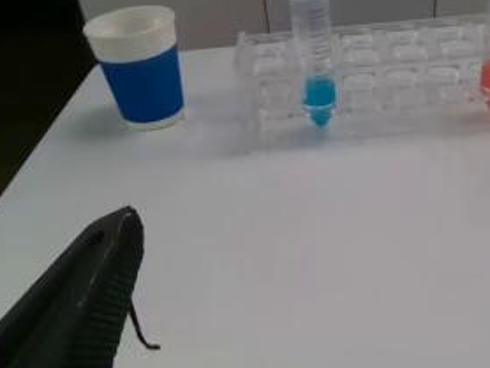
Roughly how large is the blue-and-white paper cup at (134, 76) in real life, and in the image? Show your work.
True size: about 10.9 cm
Edge pixels: (127, 7), (140, 130)
Size in pixels = sqrt((140 - 127)^2 + (130 - 7)^2) = 124 px
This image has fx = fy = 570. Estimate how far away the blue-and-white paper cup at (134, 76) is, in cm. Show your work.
Distance = focal length * true size / size in pixels = 570 * 10.9 / 124 = 50.1 cm
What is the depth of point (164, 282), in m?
0.366
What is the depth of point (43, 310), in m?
0.088
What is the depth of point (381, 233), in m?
0.382
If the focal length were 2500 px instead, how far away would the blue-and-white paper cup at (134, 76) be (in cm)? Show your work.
Distance = focal length * true size / size in pixels = 2500 * 10.9 / 124 = 219.8 cm
